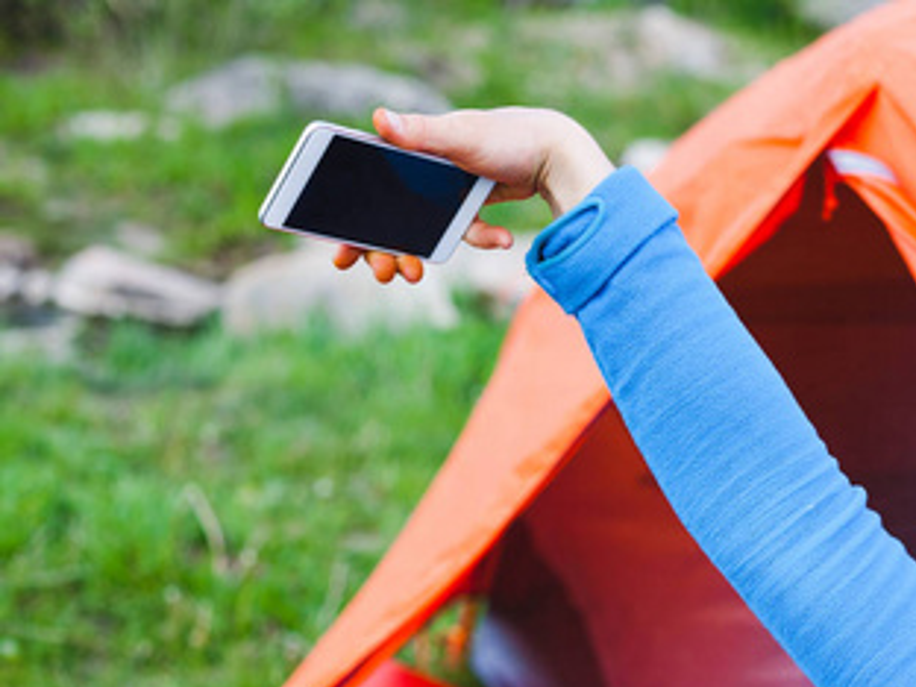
Camera-to-smartphone at (374, 195) range in inches? No need to be exact. Number only. 45
Camera-to-surface at (794, 550) range in inches? No need to be exact. Number only. 40
Camera-to-surface at (723, 673) range in inches? No need to be exact. Number only. 67
Camera-to-surface at (805, 529) range in inches? No need to be exact. Number only. 40
Camera-to-surface at (629, 230) range in inches? No need to be exact. Number only. 41
